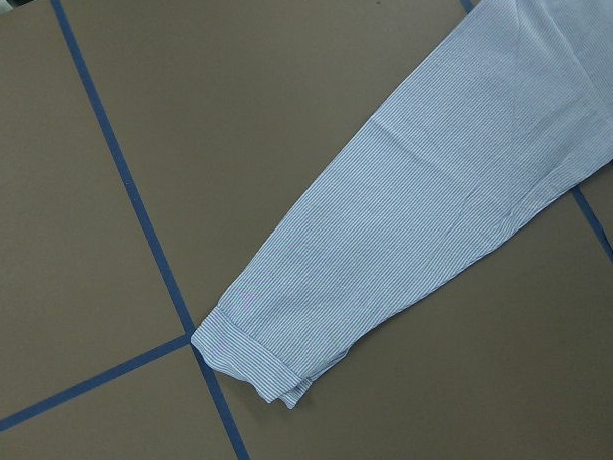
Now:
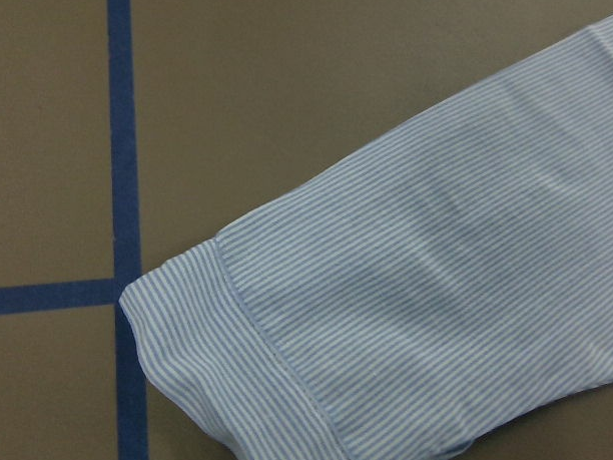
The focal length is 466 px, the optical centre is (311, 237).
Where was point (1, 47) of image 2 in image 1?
[105, 254]
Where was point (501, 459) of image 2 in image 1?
[363, 354]
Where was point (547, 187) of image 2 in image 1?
[362, 222]
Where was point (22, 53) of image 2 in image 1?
[114, 253]
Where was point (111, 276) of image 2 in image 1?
[184, 332]
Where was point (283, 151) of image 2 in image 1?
[234, 253]
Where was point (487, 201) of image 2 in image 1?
[333, 241]
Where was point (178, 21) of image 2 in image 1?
[169, 209]
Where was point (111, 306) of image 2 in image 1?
[189, 344]
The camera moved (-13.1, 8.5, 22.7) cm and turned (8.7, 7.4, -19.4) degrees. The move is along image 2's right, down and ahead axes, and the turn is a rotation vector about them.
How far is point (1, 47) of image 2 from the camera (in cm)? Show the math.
Match in image 1: (105, 254)
Lens distortion: small
With the camera's turn undone = (105, 254) rotated by (-8.7, -7.4, 19.4) degrees = (22, 242)
Parallax in y = 242 - 47 = 195 px
Pixels from centre = 242 - 237 = 5 px
Depth = (focal length * move down - pixels from centre * move ahead) / parallax = (466 * 8.5 - 5 * 22.7) / 195 = (3961 - 113.5) / 195 = 3847.5 / 195 = 19.7 cm
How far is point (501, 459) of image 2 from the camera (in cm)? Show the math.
Match in image 1: (363, 354)
Lens distortion: small
With the camera's turn undone = (363, 354) rotated by (-8.7, -7.4, 19.4) degrees = (248, 433)
Parallax in x = 248 - 501 = -253 px
Pixels from centre = 248 - 311 = -63 px
Depth = (focal length * move right - pixels from centre * move ahead) / parallax = (466 * (-13.1) - (-63) * 22.7) / (-253) = (-6104.6 - (-1430.1)) / (-253) = -4674.5 / (-253) = 18.5 cm
